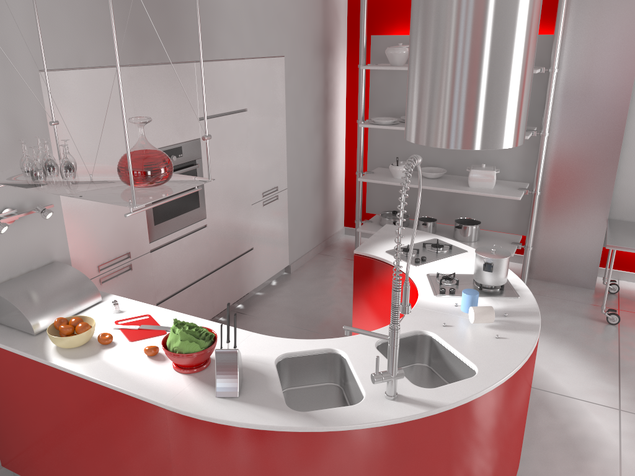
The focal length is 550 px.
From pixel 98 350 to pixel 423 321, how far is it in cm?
151

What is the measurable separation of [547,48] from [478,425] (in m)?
3.66

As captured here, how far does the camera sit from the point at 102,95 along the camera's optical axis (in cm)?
307

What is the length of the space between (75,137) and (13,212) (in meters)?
0.53

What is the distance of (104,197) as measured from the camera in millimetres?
2035

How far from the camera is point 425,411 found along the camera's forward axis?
204cm

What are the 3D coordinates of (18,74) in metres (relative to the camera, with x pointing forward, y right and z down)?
(2.62, -1.42, -0.78)

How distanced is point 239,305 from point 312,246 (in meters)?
1.31

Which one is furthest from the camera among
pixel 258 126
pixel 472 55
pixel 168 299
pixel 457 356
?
pixel 258 126

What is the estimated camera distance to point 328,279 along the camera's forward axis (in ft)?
17.3

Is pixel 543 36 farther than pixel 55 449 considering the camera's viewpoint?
Yes

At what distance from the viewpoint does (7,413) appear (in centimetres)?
266

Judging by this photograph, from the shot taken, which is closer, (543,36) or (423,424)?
(423,424)

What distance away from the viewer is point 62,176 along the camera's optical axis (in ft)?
7.47

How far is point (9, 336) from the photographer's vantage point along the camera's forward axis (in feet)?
8.38

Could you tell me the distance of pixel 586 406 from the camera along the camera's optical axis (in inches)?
136

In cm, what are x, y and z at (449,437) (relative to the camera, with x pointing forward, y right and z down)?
(213, 51, 77)

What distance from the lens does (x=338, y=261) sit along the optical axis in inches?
224

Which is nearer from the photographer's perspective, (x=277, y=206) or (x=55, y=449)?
(x=55, y=449)

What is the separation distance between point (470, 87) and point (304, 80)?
2687 millimetres

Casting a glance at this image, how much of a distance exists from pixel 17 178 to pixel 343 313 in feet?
9.47

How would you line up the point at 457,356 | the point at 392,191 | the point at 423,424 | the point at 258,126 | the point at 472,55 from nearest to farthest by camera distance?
1. the point at 423,424
2. the point at 457,356
3. the point at 472,55
4. the point at 258,126
5. the point at 392,191

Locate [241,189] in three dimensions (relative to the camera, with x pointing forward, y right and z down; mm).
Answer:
(4445, -614, -388)
